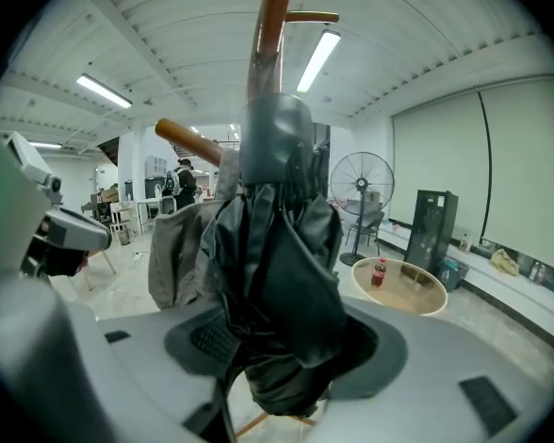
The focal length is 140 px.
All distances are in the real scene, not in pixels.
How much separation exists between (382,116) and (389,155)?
878 mm

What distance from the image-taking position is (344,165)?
64.33 inches

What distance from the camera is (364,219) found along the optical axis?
1.84 m

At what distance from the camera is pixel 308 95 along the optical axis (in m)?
2.35

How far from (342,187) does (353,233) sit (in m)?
1.18

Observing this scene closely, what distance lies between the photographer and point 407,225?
205.1 cm

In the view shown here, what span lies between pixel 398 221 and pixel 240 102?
4151 mm

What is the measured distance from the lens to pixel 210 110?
2.71m

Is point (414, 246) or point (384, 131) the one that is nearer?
point (414, 246)

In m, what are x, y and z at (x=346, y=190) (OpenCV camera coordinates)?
(0.917, -0.411, 1.747)

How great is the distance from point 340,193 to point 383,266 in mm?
1353

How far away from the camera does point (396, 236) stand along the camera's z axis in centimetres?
211.2

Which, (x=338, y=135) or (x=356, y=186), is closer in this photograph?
(x=356, y=186)

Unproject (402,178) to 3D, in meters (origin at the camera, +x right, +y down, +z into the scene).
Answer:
(2.374, -0.828, 2.084)

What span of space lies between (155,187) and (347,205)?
13.019 feet

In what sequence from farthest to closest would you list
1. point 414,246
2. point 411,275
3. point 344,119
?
point 344,119 > point 414,246 > point 411,275

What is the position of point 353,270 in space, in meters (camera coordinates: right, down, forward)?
(0.489, 0.311, 0.810)

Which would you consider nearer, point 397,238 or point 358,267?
point 358,267

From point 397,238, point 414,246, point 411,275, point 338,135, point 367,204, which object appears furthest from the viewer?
point 338,135

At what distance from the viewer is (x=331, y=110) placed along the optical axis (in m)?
2.85

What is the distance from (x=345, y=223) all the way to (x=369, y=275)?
239.2 cm

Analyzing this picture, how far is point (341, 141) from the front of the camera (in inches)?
145.58

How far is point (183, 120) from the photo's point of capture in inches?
112.11
